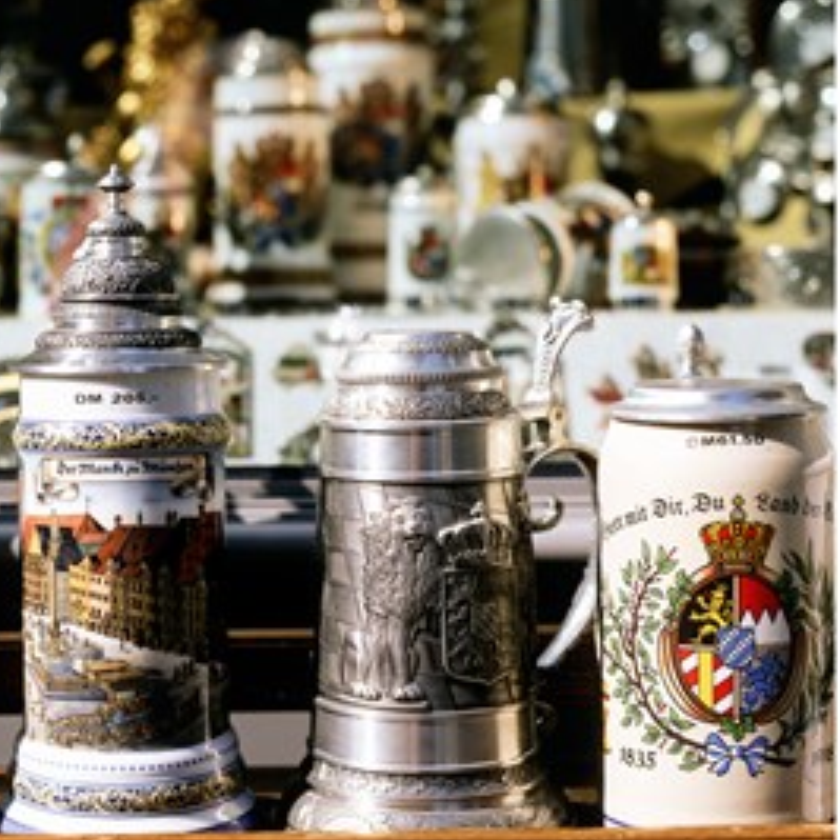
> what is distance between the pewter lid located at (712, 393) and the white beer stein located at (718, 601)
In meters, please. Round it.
0.08
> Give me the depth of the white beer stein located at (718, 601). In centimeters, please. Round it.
110
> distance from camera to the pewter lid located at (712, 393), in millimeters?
1109
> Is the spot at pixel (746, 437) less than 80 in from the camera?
yes
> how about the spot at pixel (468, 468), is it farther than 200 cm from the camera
no
